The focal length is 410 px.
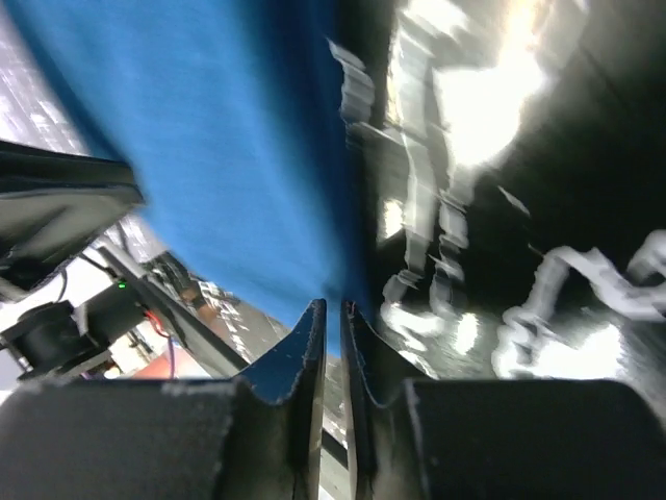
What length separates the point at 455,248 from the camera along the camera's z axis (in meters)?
0.102

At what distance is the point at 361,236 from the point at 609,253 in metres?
0.067

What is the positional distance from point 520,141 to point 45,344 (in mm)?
520

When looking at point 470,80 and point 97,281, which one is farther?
point 97,281

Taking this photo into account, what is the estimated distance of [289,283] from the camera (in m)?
0.160

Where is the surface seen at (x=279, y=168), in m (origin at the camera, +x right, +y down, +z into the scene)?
(-0.016, -0.024, 0.116)

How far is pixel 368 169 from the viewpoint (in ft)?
0.353

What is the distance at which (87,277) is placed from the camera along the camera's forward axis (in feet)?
1.839

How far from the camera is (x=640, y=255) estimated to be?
7.1cm

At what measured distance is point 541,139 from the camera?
0.236ft

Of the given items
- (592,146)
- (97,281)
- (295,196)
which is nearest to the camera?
(592,146)

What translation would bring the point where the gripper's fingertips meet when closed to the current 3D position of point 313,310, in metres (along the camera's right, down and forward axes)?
(-0.005, -0.002, -0.025)

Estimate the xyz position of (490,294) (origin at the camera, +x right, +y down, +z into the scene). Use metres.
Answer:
(0.039, 0.010, 0.102)

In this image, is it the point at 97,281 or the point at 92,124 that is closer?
the point at 92,124

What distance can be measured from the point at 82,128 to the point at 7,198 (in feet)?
0.221

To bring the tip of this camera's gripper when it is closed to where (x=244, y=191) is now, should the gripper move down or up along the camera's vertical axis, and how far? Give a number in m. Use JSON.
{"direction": "up", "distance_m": 0.042}

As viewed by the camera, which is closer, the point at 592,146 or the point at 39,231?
the point at 592,146

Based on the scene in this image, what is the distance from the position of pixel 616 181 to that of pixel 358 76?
2.22 inches

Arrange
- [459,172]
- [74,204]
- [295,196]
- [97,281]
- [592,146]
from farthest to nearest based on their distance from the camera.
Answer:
1. [97,281]
2. [74,204]
3. [295,196]
4. [459,172]
5. [592,146]

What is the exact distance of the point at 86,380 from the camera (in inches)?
1.36

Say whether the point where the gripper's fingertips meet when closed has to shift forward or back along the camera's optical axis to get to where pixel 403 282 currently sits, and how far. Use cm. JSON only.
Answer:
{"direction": "back", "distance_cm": 2.3}

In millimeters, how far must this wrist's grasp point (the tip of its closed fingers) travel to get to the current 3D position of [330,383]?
94

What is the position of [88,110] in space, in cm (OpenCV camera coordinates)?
(-13.3, -7.7, 21.6)

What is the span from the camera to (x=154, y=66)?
14.1 centimetres

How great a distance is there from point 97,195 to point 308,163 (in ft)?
0.507

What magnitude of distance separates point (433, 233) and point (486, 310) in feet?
0.082

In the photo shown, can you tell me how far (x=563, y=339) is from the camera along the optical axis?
0.094m
